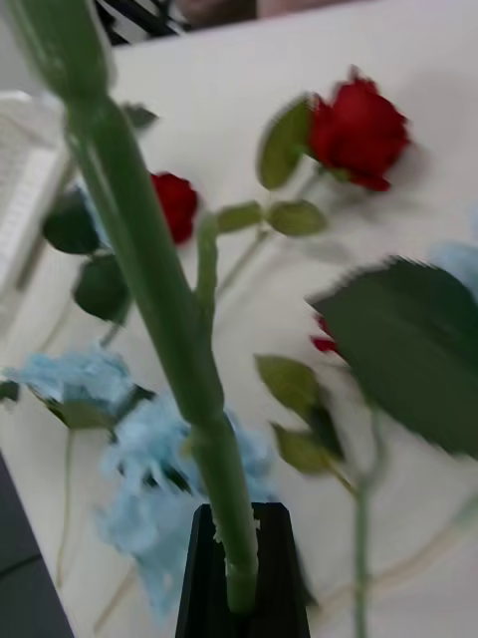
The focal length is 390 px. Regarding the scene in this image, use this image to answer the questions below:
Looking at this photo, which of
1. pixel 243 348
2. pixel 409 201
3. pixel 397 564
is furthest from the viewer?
pixel 243 348

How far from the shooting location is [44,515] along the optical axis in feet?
1.692

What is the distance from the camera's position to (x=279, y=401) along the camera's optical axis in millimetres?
311

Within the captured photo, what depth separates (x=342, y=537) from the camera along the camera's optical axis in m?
0.272

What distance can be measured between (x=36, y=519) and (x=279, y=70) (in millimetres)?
643

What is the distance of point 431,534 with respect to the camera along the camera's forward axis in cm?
23.9

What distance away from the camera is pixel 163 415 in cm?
32.3

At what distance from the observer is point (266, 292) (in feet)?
1.209

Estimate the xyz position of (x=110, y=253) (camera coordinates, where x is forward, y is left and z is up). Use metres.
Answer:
(0.516, 0.164, 0.088)

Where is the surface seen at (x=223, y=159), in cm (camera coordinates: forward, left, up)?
(45.6, 1.2, 18.7)

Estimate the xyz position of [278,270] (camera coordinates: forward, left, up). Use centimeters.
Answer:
(36.5, -4.1, 4.6)

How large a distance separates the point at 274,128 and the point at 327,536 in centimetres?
30.7

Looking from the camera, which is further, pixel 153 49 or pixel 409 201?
pixel 153 49

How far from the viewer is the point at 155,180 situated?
1.442ft

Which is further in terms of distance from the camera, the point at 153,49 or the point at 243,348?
the point at 153,49

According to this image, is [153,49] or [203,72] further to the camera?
[153,49]

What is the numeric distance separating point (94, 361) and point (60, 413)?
0.259 feet

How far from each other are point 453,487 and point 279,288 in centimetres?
20.2

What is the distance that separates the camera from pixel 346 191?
0.339 m

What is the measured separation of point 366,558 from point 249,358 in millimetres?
178

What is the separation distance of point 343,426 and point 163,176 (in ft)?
1.079

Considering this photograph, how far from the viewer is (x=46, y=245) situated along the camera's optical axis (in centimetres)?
73.0

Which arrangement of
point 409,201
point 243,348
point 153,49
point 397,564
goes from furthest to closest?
point 153,49
point 243,348
point 409,201
point 397,564
